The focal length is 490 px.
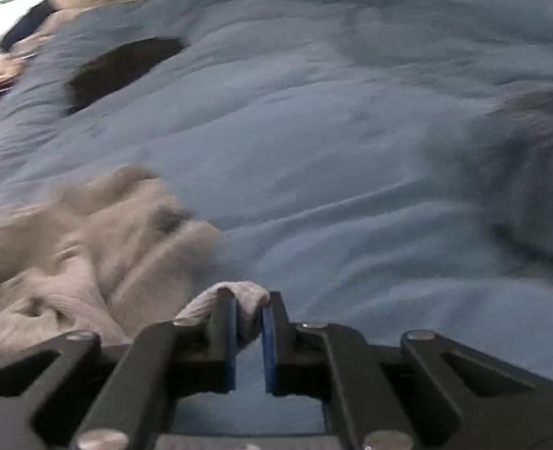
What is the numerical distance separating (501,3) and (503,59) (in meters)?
0.20

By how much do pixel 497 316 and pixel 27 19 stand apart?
219.3 centimetres

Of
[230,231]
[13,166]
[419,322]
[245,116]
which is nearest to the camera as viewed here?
[419,322]

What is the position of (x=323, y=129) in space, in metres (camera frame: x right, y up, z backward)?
(0.049, 0.097, -0.482)

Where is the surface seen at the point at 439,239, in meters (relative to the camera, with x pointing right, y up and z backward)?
(0.120, -0.012, -0.342)

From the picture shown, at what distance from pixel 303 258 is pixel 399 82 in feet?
1.23

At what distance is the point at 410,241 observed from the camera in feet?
1.11

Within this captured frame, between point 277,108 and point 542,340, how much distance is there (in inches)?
16.05

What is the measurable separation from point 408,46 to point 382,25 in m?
0.19

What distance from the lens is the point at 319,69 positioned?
691 millimetres

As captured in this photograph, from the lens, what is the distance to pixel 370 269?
1.015 ft

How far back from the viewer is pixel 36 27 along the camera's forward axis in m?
1.82

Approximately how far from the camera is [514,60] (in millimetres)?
744

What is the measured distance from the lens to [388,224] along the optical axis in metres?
0.35

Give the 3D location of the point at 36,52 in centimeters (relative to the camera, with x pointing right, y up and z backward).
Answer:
(-100.6, 71.1, -174.5)

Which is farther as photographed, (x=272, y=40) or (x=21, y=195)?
(x=272, y=40)

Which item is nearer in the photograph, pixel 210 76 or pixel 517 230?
pixel 517 230

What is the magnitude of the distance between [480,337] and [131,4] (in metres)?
1.64

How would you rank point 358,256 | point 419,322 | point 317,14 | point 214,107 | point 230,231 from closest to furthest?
point 419,322
point 358,256
point 230,231
point 214,107
point 317,14

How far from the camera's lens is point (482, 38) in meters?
0.89

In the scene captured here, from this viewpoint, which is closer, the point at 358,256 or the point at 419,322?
the point at 419,322

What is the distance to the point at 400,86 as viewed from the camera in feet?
1.92

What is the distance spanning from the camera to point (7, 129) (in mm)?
973
